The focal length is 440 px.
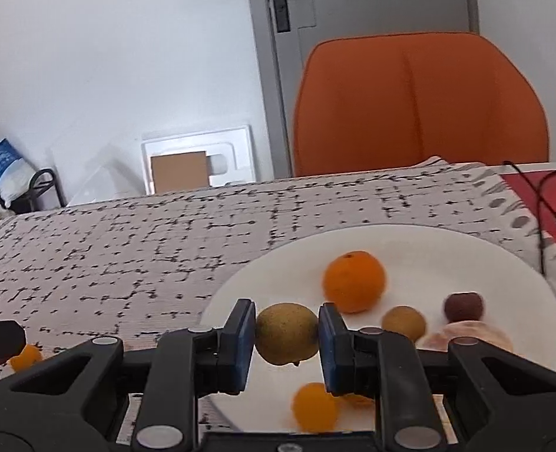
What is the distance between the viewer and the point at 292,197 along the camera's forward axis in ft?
1.600

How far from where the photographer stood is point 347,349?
0.322 ft

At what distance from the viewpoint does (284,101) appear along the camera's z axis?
1.662m

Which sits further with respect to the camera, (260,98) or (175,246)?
(260,98)

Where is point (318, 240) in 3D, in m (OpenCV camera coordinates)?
(0.029, 0.011, 0.318)

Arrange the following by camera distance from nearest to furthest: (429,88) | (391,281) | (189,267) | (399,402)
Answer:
(399,402) → (391,281) → (189,267) → (429,88)

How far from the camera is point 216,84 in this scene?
166.0 cm

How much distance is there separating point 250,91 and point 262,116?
11.3 cm

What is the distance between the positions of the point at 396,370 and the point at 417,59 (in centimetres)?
78.3

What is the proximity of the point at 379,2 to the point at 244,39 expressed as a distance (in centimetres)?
53.6

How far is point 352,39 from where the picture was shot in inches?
29.51

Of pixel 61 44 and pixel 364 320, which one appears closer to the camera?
pixel 364 320

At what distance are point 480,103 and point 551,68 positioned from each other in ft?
1.821

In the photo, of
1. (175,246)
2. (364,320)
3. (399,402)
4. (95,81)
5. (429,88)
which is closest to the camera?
(399,402)

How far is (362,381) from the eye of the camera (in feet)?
0.304

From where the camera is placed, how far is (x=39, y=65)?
1.639m

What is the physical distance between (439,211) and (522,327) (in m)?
0.198

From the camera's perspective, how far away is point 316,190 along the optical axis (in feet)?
1.617

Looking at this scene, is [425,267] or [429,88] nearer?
[425,267]

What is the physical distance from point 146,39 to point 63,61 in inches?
15.79

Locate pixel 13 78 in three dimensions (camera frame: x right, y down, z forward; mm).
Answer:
(-1217, -655, 1665)

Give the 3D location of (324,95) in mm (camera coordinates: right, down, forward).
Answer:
(77, -214, 700)

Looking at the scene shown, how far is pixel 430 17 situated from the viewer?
1488mm
